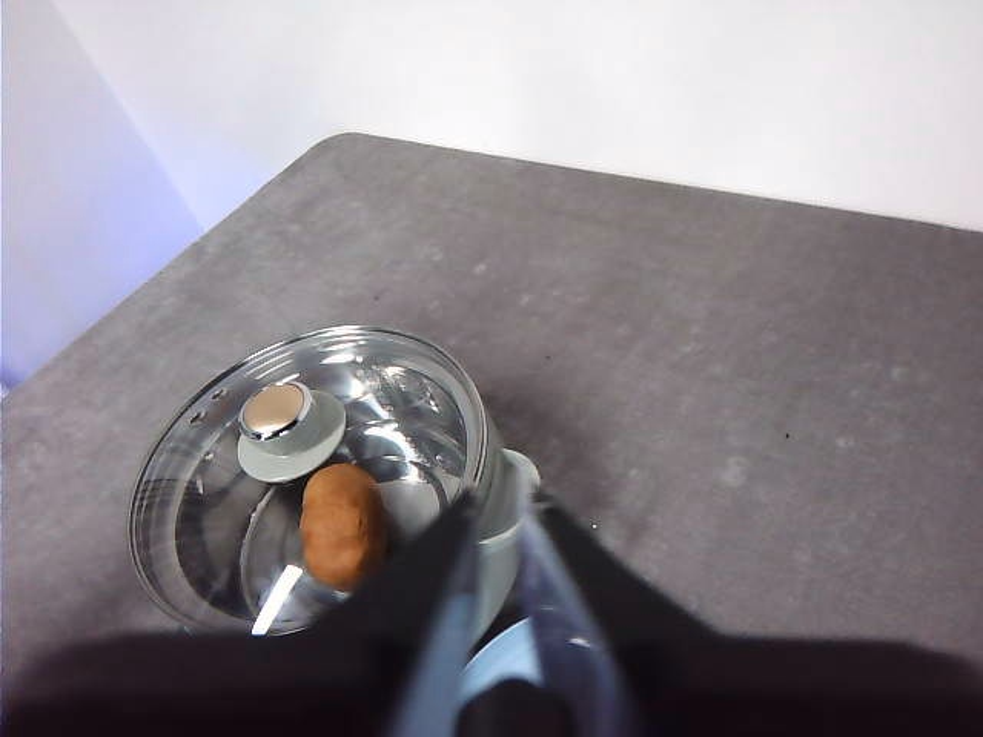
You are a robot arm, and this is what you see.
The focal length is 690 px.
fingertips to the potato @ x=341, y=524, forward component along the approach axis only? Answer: 27.9 cm from the fingertips.
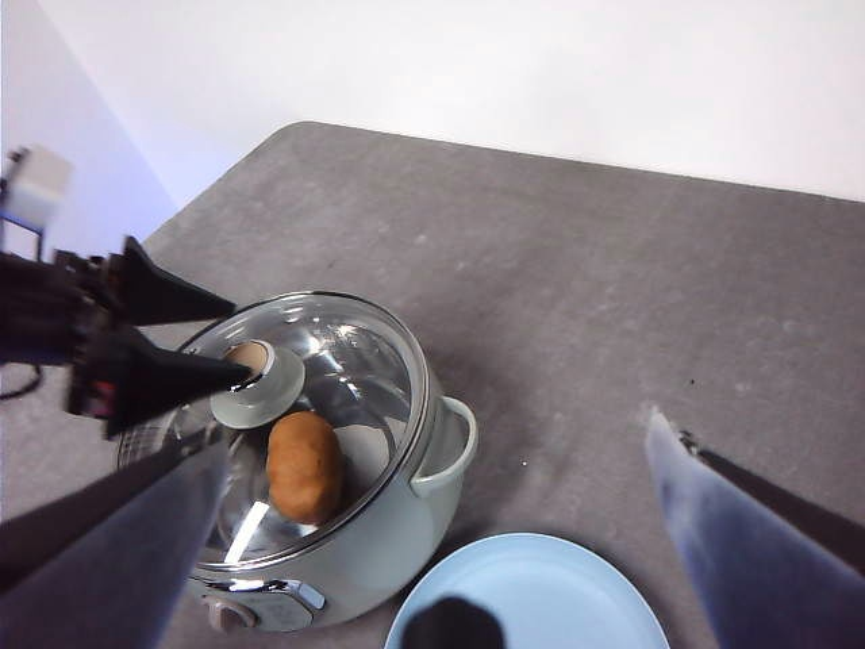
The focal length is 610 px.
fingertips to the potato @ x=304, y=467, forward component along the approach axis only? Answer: 27.9 cm from the fingertips.
